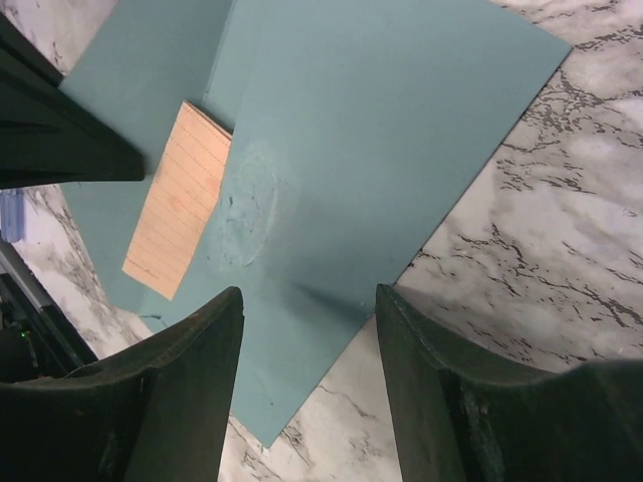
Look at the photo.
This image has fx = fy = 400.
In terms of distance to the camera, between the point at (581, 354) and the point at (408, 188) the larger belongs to the point at (408, 188).
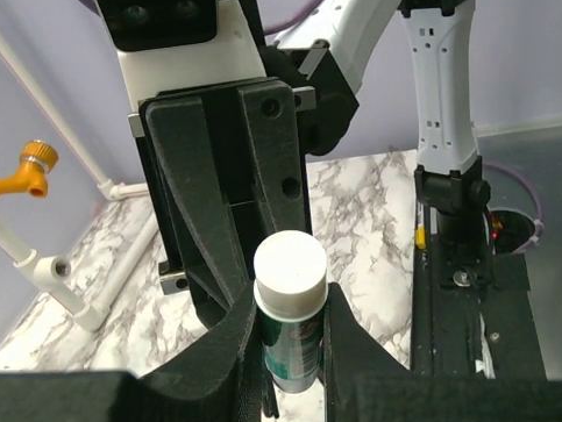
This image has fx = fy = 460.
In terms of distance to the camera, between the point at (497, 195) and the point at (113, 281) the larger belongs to the point at (113, 281).
